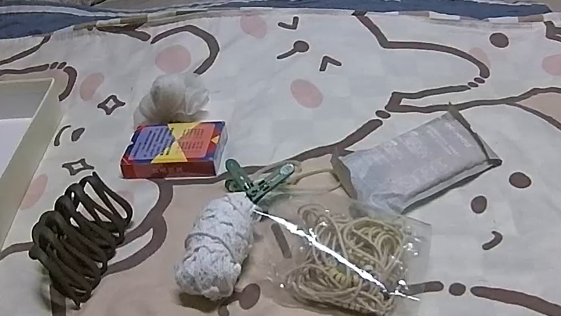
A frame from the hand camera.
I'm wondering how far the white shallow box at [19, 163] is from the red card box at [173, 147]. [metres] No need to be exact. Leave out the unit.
0.16
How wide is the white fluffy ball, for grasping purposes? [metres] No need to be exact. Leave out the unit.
0.05
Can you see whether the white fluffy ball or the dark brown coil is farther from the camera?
white fluffy ball
